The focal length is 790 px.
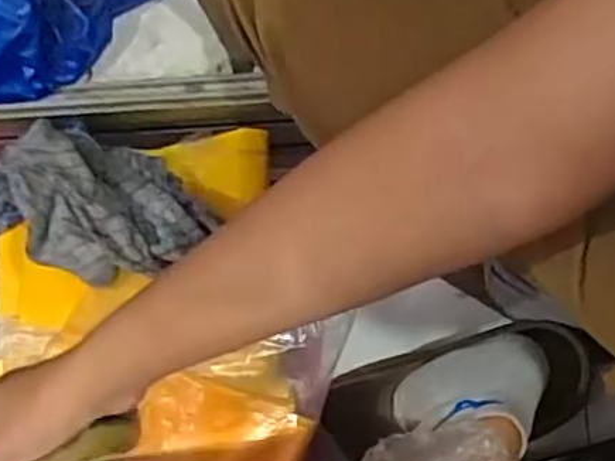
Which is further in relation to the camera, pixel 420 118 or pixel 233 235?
pixel 233 235

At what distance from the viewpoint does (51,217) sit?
0.572 metres

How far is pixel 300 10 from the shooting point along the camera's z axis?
345 millimetres

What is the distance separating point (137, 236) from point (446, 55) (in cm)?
29.5

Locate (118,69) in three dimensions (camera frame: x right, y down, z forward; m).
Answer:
(-0.138, -0.121, 0.656)

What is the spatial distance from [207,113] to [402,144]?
1.138 ft

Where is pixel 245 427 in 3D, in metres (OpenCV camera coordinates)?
(-0.038, 0.132, 0.532)

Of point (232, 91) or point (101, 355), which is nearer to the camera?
point (101, 355)

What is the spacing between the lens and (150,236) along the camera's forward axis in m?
0.575

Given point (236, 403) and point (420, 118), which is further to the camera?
point (236, 403)

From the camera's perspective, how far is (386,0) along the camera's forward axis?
332 millimetres

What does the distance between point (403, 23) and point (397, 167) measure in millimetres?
67

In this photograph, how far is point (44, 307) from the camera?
602 mm

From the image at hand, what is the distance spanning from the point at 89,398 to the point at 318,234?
168mm

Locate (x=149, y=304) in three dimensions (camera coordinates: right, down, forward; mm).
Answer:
(-72, 37, 395)

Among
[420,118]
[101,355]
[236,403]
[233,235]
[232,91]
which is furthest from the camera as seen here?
[232,91]

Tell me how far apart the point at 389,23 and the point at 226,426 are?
0.304 meters

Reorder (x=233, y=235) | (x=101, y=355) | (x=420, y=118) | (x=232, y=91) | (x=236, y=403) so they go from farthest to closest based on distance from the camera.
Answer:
1. (x=232, y=91)
2. (x=236, y=403)
3. (x=101, y=355)
4. (x=233, y=235)
5. (x=420, y=118)

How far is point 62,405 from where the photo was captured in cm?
43.3

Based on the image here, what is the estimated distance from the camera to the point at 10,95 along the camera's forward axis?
0.637 meters

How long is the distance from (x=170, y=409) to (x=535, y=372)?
250 mm

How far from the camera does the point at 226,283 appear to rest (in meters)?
0.373

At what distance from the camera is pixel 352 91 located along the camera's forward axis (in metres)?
0.361
